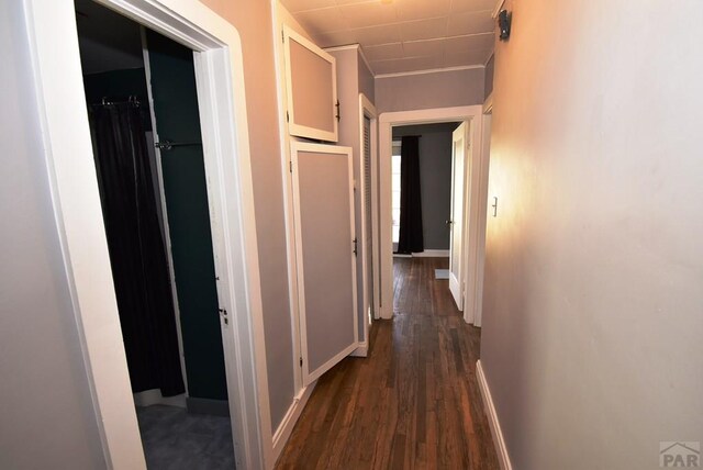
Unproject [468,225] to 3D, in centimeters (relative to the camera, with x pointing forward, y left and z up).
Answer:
(335, -121, 10)

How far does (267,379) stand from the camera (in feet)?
5.67

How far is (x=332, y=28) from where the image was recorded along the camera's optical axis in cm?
227

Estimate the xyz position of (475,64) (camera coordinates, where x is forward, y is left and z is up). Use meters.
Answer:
(3.05, -1.16, 1.61)

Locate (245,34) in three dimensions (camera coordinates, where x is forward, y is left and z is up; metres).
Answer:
(1.51, 0.49, 0.93)

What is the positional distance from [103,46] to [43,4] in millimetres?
1738

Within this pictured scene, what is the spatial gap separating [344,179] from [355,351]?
1.54m

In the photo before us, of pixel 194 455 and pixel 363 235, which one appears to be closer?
pixel 194 455

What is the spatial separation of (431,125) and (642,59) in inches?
223

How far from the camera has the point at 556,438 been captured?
1061mm

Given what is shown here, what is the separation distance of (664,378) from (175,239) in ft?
7.19

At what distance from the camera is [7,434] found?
2.10 ft

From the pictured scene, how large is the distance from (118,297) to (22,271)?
65.5 inches

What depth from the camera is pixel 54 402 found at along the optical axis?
28.6 inches

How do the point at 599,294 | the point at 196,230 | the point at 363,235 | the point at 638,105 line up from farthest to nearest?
the point at 363,235 > the point at 196,230 > the point at 599,294 > the point at 638,105

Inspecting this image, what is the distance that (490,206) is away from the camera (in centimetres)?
216

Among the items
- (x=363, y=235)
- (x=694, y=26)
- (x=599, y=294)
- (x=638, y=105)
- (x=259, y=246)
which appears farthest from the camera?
(x=363, y=235)

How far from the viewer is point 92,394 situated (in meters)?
0.79

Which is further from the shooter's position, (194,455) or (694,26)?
(194,455)

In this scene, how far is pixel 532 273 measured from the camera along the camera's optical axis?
1320 mm

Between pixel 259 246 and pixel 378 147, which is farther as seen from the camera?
pixel 378 147

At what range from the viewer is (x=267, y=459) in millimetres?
1706

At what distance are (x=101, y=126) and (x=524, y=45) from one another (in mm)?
2420
